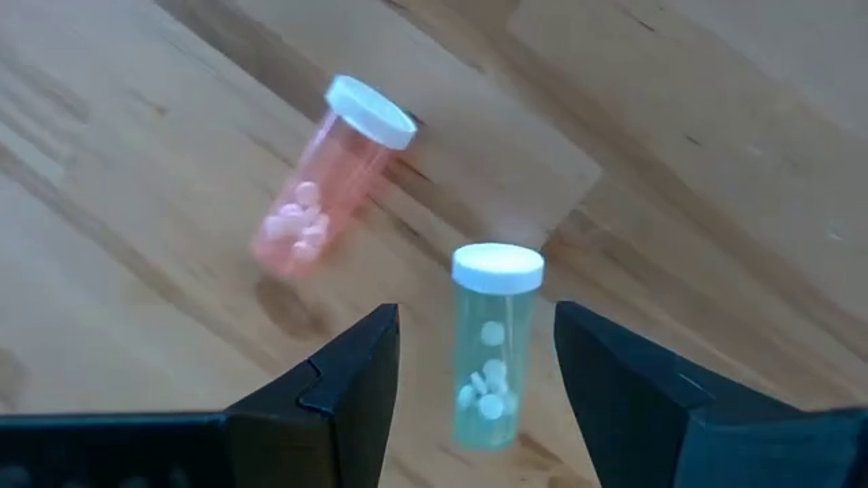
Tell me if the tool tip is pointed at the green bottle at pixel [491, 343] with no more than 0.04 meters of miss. yes
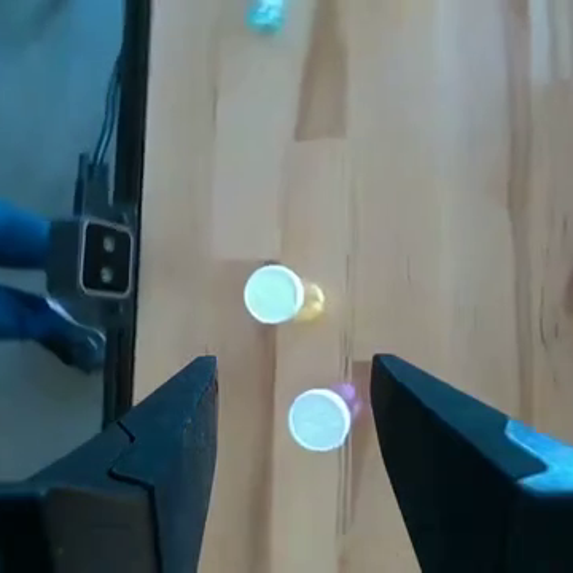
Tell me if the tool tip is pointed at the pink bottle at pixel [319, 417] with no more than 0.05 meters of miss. no
